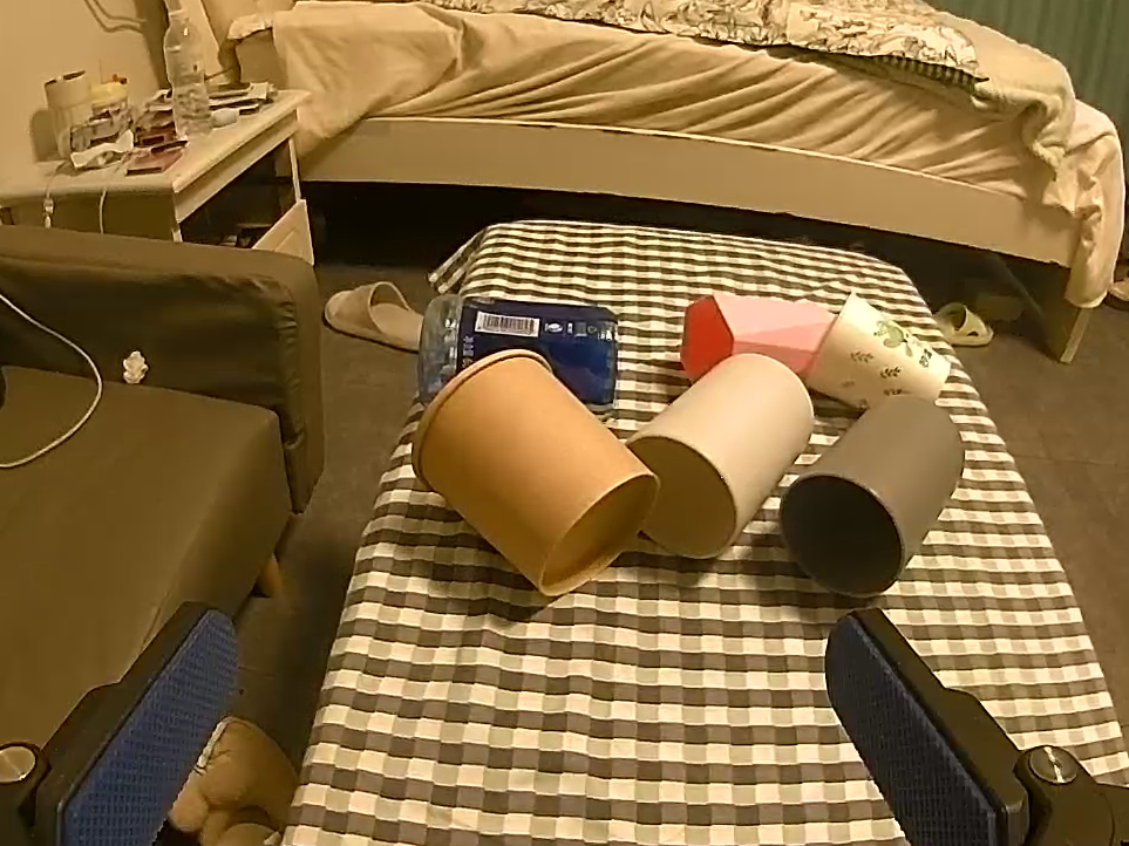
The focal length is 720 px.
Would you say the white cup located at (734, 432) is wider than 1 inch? yes
